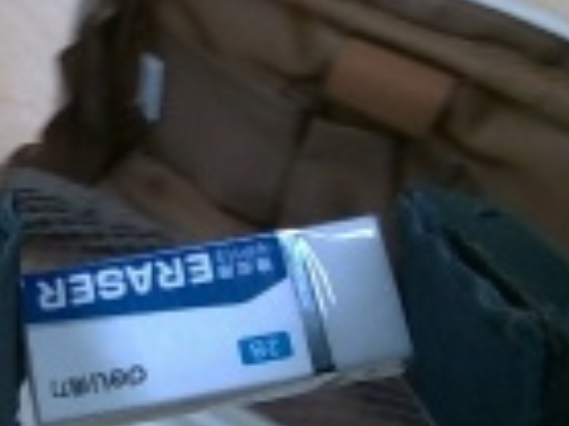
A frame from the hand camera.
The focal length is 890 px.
farther from viewpoint the spot at (22, 18) vs the spot at (460, 325):
the spot at (22, 18)
depth order the spot at (280, 256) vs the spot at (313, 38) - farther:
the spot at (313, 38)
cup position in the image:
cup not visible
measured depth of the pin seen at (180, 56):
no pin in this image
the eraser seen at (210, 317) distance to camera:
8.8 cm
